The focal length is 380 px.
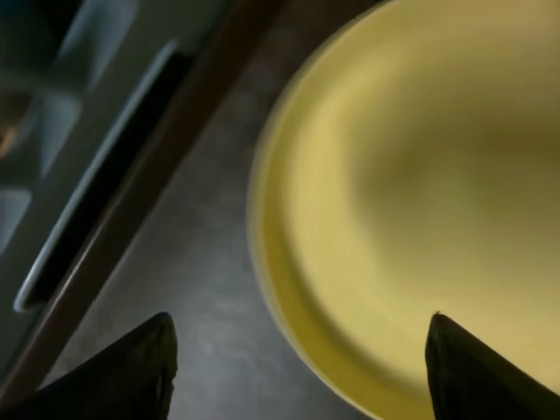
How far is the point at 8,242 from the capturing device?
194 mm

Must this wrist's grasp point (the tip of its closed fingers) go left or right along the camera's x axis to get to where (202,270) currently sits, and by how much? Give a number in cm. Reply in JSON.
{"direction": "left", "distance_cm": 4.2}

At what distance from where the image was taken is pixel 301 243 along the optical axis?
174 millimetres

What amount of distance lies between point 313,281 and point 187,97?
100 millimetres

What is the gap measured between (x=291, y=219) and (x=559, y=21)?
0.134 m

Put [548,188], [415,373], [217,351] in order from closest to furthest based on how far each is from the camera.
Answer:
1. [548,188]
2. [415,373]
3. [217,351]

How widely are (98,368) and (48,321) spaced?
0.153m

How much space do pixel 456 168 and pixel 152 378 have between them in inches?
5.40

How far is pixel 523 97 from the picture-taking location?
148 millimetres

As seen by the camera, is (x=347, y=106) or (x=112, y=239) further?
(x=112, y=239)

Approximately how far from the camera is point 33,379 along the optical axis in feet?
0.699

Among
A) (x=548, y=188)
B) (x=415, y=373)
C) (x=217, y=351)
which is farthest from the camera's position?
(x=217, y=351)

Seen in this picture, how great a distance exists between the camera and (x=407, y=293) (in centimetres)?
16.6

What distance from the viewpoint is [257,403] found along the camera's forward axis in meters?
0.190

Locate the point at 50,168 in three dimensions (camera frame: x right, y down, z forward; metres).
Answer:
(-0.108, -0.020, 0.182)

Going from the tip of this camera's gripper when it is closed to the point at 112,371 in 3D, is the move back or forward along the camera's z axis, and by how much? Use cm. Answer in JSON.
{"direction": "back", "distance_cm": 2.4}

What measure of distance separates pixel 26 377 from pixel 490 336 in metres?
0.236

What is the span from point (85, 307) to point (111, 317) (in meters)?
0.014

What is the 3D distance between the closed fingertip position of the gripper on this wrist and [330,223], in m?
0.082

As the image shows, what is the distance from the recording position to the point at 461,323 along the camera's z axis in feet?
0.532

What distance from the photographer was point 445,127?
0.156 metres

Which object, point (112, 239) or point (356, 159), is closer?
point (356, 159)

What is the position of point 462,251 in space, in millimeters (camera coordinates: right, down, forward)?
(79, 18, 159)

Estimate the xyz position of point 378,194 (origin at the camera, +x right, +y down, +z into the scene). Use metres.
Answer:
(0.044, -0.007, 0.165)

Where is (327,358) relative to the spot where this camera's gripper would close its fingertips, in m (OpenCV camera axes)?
(0.018, 0.034, 0.078)

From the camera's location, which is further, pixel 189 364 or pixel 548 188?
pixel 189 364

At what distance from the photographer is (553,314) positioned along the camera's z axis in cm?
15.3
